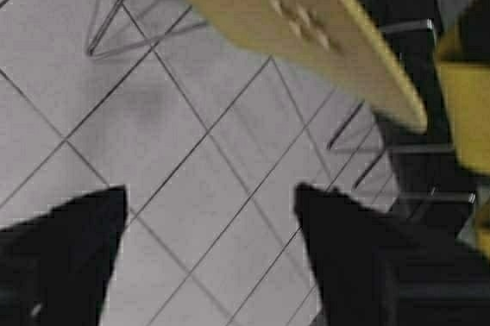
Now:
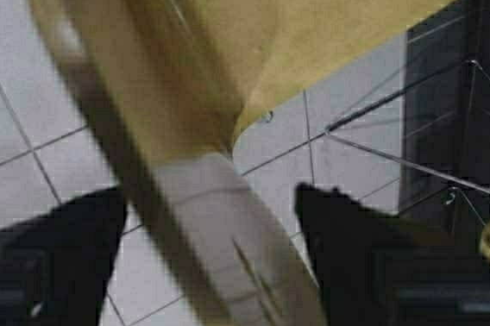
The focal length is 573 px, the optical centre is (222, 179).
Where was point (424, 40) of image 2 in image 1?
out of view
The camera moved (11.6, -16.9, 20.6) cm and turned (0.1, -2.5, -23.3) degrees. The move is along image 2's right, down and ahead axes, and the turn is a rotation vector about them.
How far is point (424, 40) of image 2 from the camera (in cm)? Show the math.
In image 1: out of view, so can't triangulate
Estimated depth ~ 138.8 cm
